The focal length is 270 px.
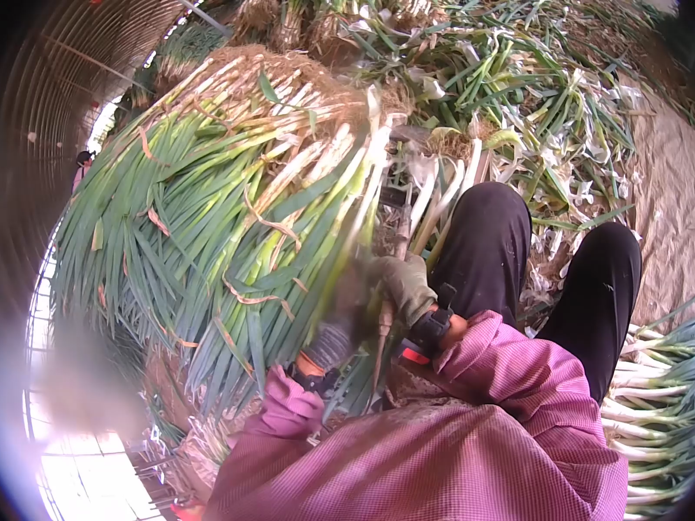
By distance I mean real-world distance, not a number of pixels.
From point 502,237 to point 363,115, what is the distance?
14.50 inches

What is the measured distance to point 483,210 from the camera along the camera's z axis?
336mm

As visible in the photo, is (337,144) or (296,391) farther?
(337,144)

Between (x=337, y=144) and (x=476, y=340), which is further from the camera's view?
(x=337, y=144)

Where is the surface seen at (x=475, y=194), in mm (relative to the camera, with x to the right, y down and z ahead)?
(184, -95, 344)

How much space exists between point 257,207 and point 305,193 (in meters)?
0.114

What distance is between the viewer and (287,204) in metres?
0.522

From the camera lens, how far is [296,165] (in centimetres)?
54.2

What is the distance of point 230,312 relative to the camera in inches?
21.07

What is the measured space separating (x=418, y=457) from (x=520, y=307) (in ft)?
2.148

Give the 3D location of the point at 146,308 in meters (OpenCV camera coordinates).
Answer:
(-0.547, 0.133, 0.564)

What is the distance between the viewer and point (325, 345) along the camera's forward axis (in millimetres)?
410

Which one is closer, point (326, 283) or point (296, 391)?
point (296, 391)

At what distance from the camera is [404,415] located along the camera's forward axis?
0.943ft

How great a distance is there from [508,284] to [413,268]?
0.483 ft

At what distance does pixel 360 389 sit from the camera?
18.97 inches

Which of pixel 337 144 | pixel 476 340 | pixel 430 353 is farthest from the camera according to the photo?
pixel 337 144

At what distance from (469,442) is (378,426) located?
125mm

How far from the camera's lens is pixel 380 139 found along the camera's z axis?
528 millimetres

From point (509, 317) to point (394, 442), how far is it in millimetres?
251

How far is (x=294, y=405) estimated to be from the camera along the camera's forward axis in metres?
0.355

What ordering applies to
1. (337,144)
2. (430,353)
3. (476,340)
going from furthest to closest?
1. (337,144)
2. (430,353)
3. (476,340)

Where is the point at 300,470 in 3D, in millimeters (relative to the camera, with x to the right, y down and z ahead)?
(-49, 210, 201)
